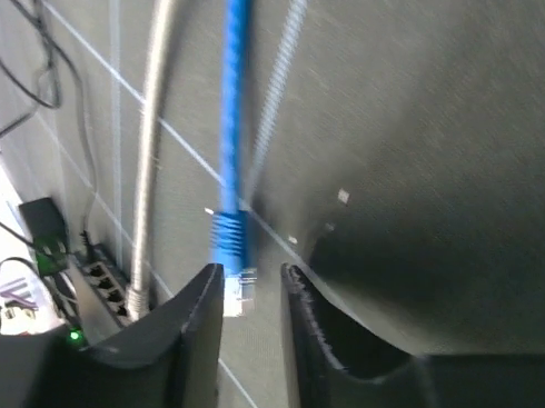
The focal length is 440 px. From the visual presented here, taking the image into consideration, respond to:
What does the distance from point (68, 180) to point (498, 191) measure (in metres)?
0.326

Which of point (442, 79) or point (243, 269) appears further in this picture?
point (243, 269)

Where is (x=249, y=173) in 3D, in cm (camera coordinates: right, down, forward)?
(-0.8, -1.0, 15.3)

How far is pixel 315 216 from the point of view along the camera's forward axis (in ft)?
0.444

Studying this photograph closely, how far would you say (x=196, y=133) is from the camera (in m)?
0.172

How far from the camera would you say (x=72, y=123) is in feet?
0.928

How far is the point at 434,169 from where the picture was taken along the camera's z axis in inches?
3.93

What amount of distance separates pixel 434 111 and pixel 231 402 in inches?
8.00

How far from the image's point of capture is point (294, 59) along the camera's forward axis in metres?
0.121

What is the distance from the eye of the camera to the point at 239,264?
0.165 metres

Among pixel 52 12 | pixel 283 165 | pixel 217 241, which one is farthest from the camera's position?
pixel 52 12

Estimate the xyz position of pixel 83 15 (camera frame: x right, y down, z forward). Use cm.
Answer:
(-9.3, -9.3, 21.3)

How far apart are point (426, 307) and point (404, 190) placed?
0.032m

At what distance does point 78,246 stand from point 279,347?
0.280 m

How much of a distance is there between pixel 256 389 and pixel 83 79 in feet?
0.625

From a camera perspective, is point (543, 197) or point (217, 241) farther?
point (217, 241)

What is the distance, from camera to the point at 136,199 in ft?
0.799

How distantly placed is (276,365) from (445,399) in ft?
0.535

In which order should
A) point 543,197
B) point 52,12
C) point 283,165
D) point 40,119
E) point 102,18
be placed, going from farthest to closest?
1. point 40,119
2. point 52,12
3. point 102,18
4. point 283,165
5. point 543,197

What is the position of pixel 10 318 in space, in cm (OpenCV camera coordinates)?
(-45.2, 19.7, 72.4)

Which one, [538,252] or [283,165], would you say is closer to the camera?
[538,252]

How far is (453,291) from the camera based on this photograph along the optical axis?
0.349 feet

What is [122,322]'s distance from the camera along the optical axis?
282 mm
